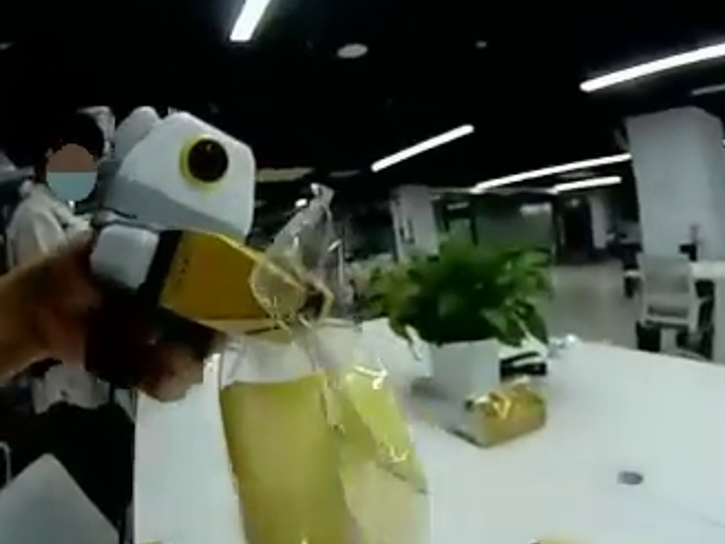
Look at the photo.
Question: How much farther than the spot at pixel column 261, row 410 is the spot at pixel column 257, row 47 from the camera?
Answer: 10.6 ft

Question: Which is the closer of the two, the spot at pixel column 562, row 419 or the spot at pixel column 213, row 109?
Answer: The spot at pixel column 562, row 419

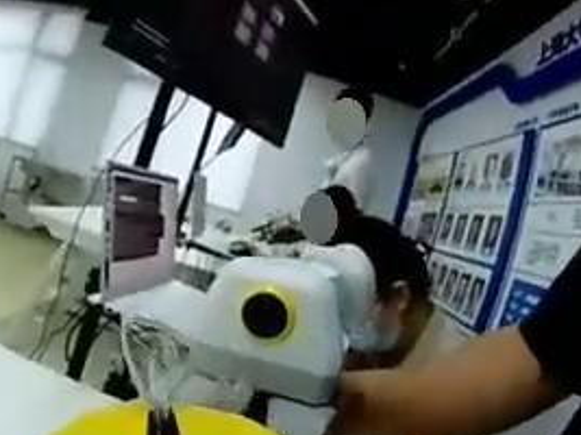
Question: How much farther than the spot at pixel column 510, row 292 is the spot at pixel column 464, row 190 from the camera?
Answer: 3.1 ft

Question: Which is the closer of the two, the spot at pixel column 114, row 264 or the spot at pixel column 88, row 79?
Answer: The spot at pixel column 114, row 264

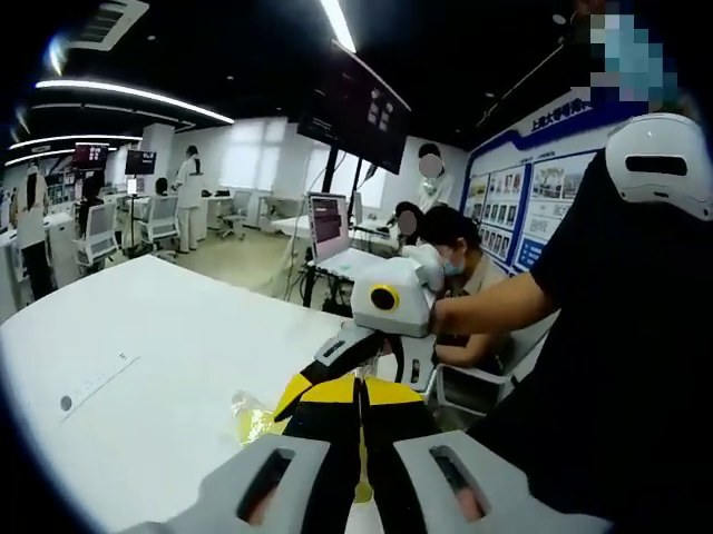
Question: How much farther than the spot at pixel column 414, row 397 is the spot at pixel column 201, row 325 from the camera?
Answer: 1.4 ft

Question: Which is the closer of the two, the spot at pixel column 270, row 313 or the spot at pixel column 236, row 428?
Answer: The spot at pixel column 236, row 428

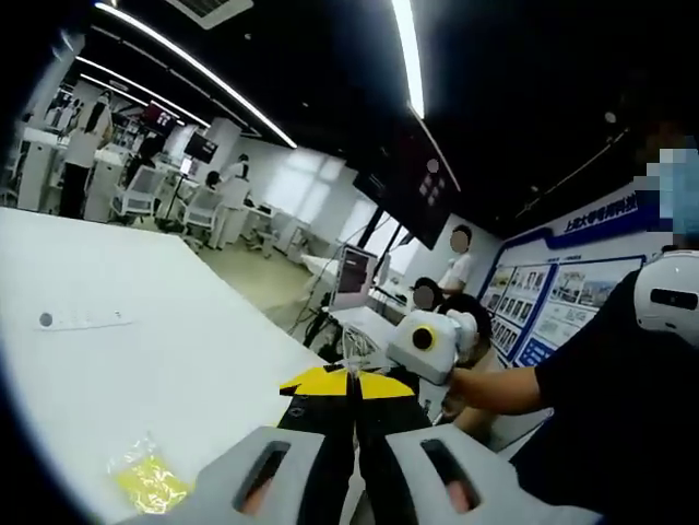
Question: How much farther than the spot at pixel column 200, row 325 is the spot at pixel column 358, row 74 from the camera?
Answer: 5.0 ft

Question: Which is the closer of the two, the spot at pixel column 227, row 431 or the spot at pixel column 397, row 298?
Answer: The spot at pixel column 227, row 431

